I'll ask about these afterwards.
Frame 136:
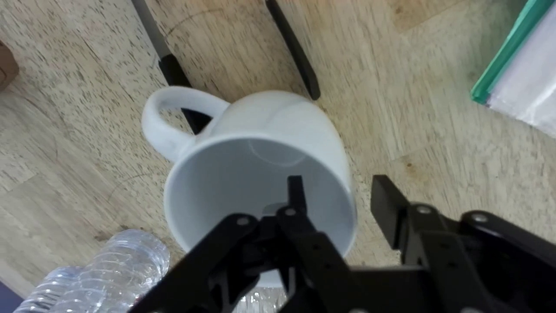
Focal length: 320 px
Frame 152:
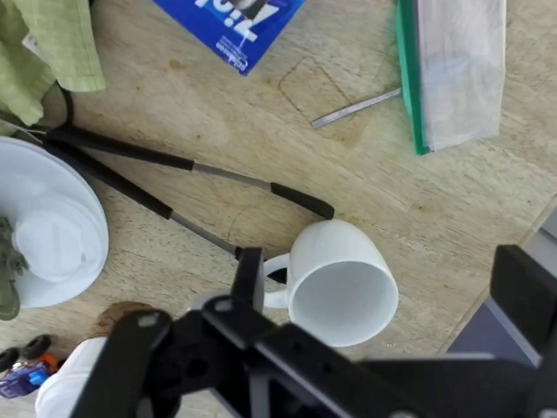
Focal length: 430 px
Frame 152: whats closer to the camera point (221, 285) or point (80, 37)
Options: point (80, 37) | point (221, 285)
point (80, 37)
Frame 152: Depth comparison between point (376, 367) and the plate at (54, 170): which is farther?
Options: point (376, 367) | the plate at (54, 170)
the plate at (54, 170)
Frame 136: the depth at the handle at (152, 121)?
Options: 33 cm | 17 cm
17 cm
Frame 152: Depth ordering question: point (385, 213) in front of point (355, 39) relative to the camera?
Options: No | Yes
No
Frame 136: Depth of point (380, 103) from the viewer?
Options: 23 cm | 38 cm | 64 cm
23 cm
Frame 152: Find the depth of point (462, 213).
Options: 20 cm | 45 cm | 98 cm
45 cm
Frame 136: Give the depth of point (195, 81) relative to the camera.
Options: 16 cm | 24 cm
24 cm
